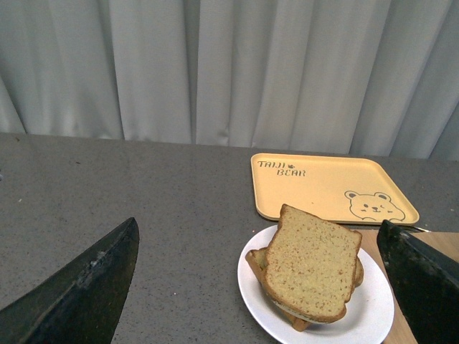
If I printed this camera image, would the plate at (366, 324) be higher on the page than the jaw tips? No.
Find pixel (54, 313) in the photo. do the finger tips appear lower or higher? In the photo, the finger tips appear higher than pixel (54, 313).
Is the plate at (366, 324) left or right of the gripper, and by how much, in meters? About 0.153 meters right.
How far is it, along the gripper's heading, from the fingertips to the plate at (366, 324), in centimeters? 12.4 centimeters.
